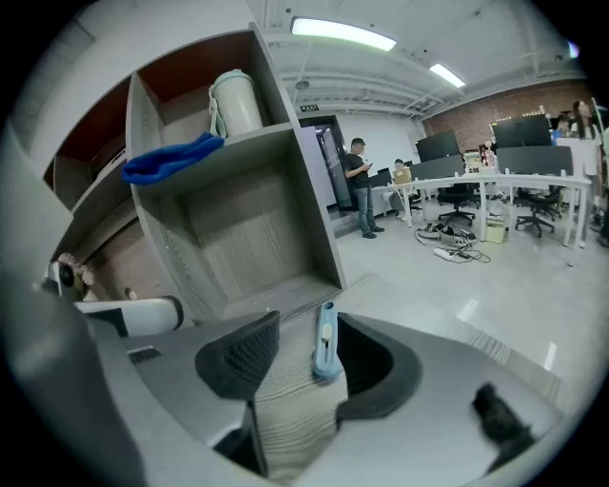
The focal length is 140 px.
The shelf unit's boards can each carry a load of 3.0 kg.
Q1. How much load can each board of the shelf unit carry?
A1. 3.0 kg

Q2. The blue cutter at pixel (325, 351) from the spot at (245, 265), distance?
A2. 25.5 cm.

Q3. Quick one: depth of the spot at (260, 196)?
A3. 29.8 cm.

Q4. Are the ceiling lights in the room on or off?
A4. The ceiling lights are on.

Q5. am i right that the spot at (426, 152) is further from camera than the spot at (313, 232)
A5. Yes.

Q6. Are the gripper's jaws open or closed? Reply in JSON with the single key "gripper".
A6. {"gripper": "open"}

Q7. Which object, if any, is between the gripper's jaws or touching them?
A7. A light blue utility cutter is between the gripper's jaws.

Q8. Depth order question: does the spot at (416, 281) come after the blue cutter at pixel (325, 351) going away from the camera?
A8. Yes.

